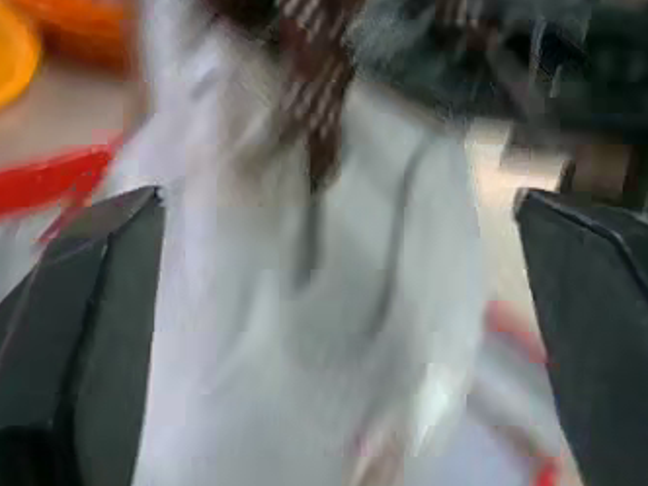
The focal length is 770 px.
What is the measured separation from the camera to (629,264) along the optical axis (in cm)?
7.9

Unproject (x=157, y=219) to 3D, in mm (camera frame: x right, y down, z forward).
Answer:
(-22, -3, 99)

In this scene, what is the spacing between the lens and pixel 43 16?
0.418 metres

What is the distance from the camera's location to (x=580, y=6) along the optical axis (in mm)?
123

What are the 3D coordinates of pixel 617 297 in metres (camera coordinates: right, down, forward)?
(0.029, 0.005, 0.079)

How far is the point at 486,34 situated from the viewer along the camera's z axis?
0.121 meters

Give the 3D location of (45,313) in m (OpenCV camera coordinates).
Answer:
(-0.025, 0.006, 0.069)

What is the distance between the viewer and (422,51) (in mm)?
121

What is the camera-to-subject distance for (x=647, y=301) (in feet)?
0.243

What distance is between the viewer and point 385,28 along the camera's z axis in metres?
0.119

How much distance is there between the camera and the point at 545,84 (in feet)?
0.411

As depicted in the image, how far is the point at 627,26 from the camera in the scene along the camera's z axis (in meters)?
0.126
